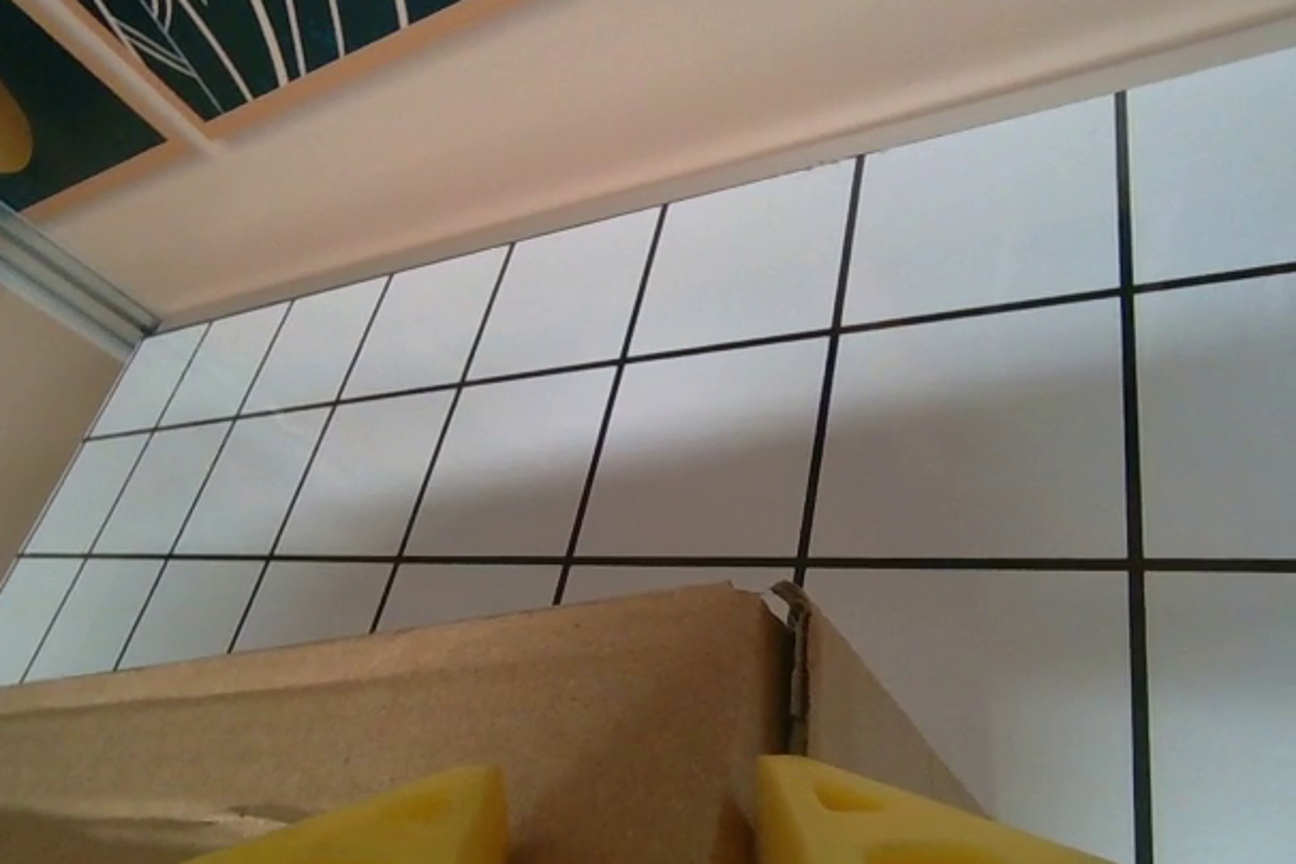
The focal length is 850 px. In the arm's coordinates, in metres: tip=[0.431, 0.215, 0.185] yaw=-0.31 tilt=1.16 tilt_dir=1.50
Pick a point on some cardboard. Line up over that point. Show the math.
Cardboard: pixel (627, 713)
Spot straight below the gripper: (629, 808)
Error right in the picture ≈ 0.000 m
Error up in the picture ≈ 0.011 m
Picture right, in the arm's axes = (cos(yaw), sin(yaw)) = (cos(-0.31), sin(-0.31)) = (0.952, -0.305)
Picture up, in the arm's axes = (-sin(yaw), cos(yaw)) = (0.305, 0.952)
Move = error right × picture right + error up × picture up = 0.000 × (0.952, -0.305) + 0.011 × (0.305, 0.952) = (0.003, 0.010) m
Goal = tip + move = (0.431, 0.215) + (0.003, 0.010) = (0.434, 0.225) m
Distance to move = √(0.003² + 0.010²) = 0.010 m
Already lined up (within 0.02 m)? 0.010 < 0.02, so yes
